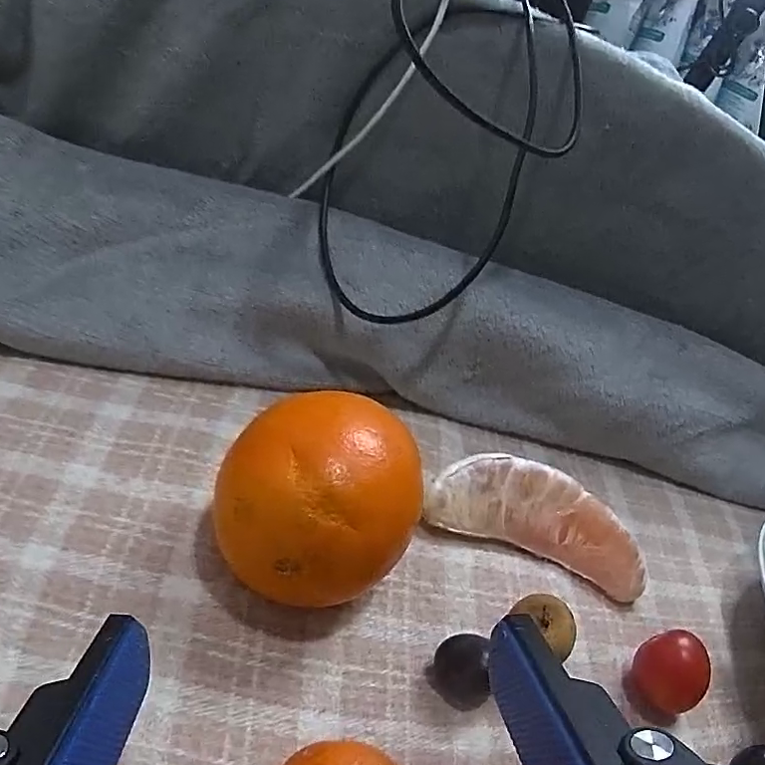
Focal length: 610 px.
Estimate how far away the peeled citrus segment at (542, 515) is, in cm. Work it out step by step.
Real size ≈ 3.7 cm
Opposite edges: (528, 552), (561, 470)
Size in pixels = √((561 - 528)² + (552 - 470)²) = 88 px
Depth = focal length × real size / size in pixels = 610 × 3.7 / 88 = 25.6 cm
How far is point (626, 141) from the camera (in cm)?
24.9
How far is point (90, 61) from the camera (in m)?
0.228
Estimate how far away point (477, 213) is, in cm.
28.5
